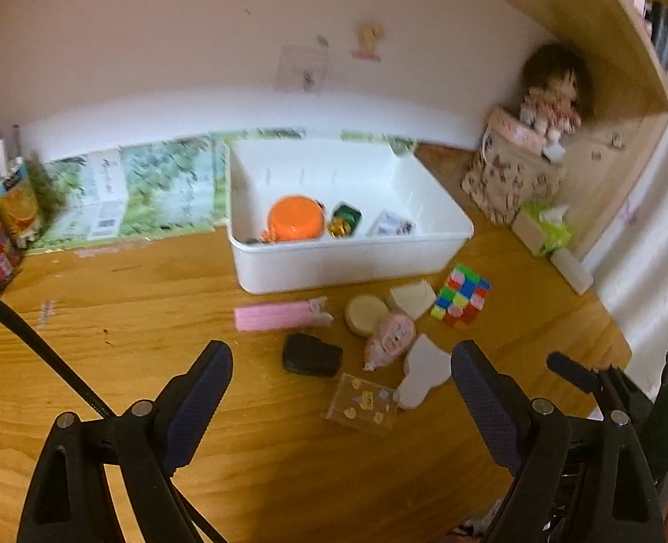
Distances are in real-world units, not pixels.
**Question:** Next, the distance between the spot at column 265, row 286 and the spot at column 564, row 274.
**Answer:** ~584 mm.

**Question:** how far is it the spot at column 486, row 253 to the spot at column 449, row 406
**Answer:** ~307 mm.

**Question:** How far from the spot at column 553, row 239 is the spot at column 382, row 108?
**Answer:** ~423 mm.

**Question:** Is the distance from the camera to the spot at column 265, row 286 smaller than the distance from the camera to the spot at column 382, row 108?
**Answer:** Yes.

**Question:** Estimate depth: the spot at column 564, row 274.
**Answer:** ~505 mm.

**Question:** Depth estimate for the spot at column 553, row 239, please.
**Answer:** ~498 mm.

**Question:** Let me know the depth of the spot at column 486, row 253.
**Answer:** ~498 mm.

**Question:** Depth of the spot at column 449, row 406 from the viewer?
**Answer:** ~298 mm.

